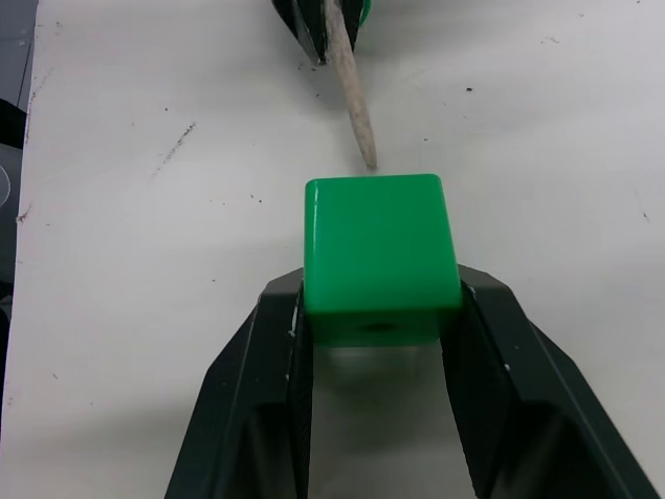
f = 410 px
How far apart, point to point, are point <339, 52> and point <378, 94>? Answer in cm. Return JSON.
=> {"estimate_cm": 2.5}
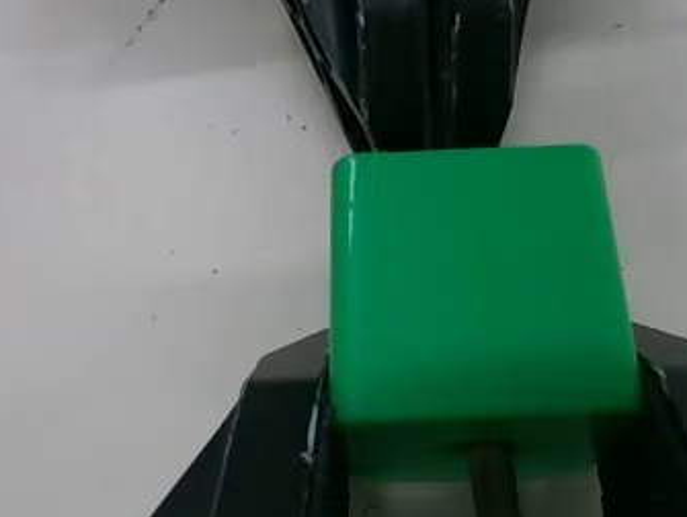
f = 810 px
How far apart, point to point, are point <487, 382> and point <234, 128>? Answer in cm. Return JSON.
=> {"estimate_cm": 6.0}
